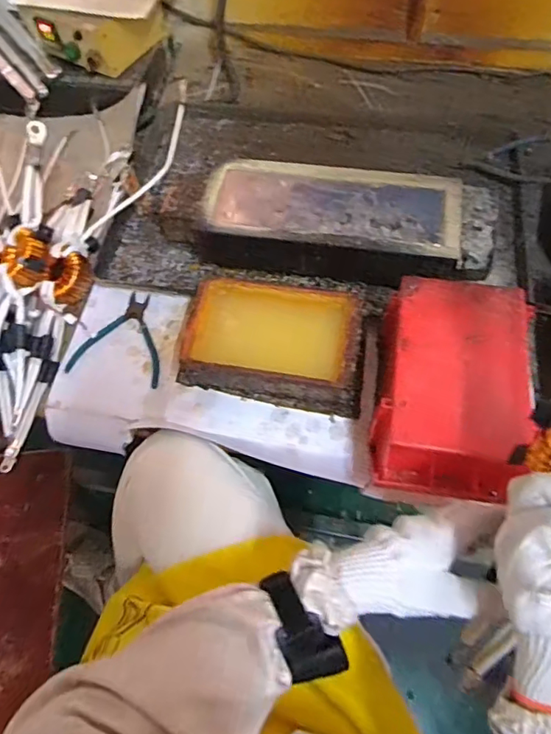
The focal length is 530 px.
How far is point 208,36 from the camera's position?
3.531 feet

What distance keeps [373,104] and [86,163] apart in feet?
1.720

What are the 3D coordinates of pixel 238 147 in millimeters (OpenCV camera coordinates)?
(-65, -380, 909)

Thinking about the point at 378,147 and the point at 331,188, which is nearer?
the point at 331,188

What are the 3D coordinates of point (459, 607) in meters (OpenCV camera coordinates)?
(0.136, 0.178, 0.393)

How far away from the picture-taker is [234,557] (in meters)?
0.531

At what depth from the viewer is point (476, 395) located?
533 mm

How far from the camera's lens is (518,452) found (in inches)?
16.76

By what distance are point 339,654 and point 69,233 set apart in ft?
2.071

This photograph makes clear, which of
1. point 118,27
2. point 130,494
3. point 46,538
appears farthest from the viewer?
point 118,27

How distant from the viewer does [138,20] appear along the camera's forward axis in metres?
0.884

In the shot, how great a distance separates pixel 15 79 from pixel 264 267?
24.50 inches

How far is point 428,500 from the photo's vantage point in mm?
566

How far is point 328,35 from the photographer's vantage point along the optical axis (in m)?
1.008

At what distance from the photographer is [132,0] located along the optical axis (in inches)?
34.97

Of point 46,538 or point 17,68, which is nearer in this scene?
point 46,538

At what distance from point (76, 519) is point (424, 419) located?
0.701 meters

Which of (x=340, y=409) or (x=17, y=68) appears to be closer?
(x=340, y=409)

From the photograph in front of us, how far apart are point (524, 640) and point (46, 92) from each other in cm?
105.6

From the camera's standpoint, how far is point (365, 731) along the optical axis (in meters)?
0.453

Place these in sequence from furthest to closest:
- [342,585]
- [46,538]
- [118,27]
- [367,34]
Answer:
[367,34] > [118,27] > [46,538] > [342,585]

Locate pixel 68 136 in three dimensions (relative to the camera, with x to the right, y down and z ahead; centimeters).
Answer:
(-37.8, -42.1, 95.5)

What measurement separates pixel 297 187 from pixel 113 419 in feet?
1.304
